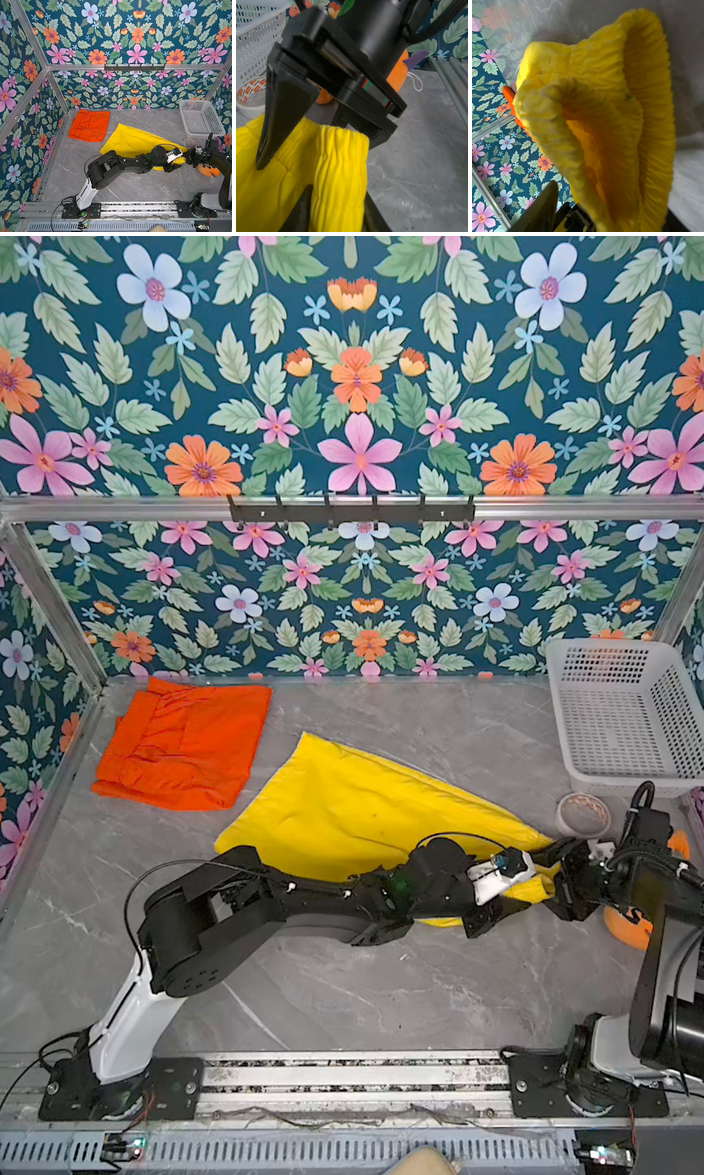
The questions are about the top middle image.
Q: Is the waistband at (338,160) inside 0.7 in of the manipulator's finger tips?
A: no
